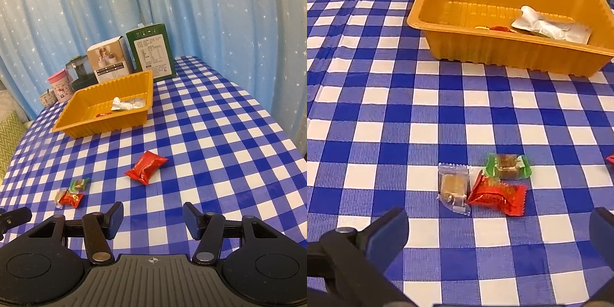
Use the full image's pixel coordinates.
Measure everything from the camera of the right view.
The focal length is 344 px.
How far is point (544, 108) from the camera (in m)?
0.385
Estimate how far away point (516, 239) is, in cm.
26.6
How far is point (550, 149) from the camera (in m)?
0.341
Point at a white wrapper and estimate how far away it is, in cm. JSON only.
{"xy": [550, 22], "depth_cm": 47.3}
